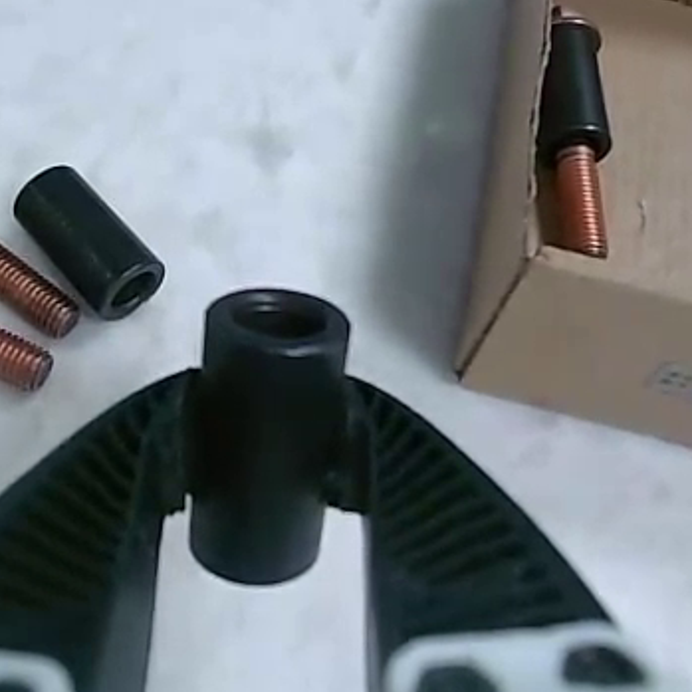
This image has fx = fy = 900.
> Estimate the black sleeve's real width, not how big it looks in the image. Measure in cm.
2.4
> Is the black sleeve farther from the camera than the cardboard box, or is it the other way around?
cardboard box
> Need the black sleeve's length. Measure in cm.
4.0
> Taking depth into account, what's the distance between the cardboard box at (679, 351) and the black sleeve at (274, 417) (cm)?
7.4
